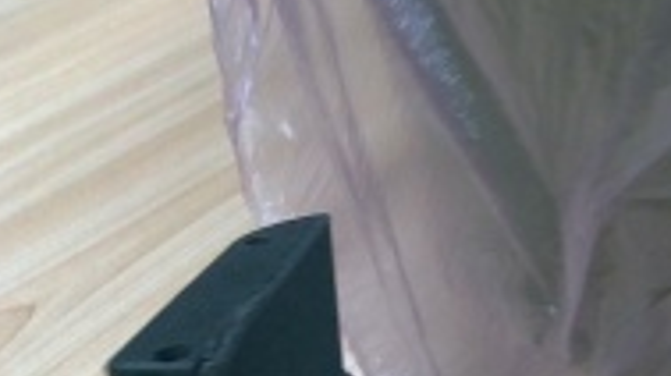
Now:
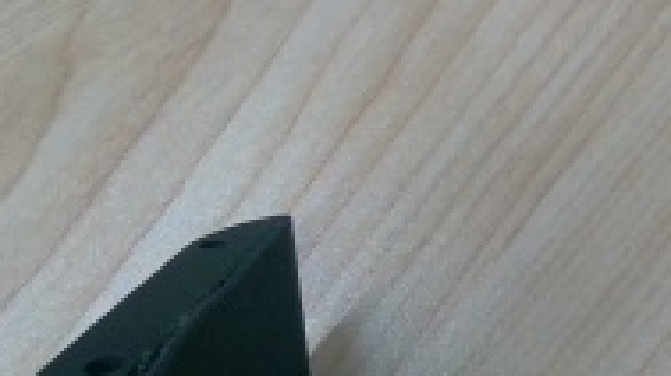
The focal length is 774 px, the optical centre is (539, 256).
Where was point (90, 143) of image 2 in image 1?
out of view
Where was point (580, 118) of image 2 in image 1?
out of view
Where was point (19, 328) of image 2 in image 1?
out of view
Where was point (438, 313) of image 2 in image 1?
out of view
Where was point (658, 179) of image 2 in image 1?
out of view
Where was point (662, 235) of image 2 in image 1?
out of view
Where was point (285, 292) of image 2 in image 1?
on the gripper
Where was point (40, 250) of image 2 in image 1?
out of view
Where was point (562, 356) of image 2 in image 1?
out of view
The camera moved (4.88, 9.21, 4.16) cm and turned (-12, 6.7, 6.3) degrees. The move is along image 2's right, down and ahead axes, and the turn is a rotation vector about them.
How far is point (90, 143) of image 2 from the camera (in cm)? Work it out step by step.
Same point in image 1: out of view, so can't triangulate
Estimated depth ~ 11.8 cm
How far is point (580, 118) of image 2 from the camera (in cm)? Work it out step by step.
Same point in image 1: out of view, so can't triangulate
Estimated depth ~ 12.0 cm
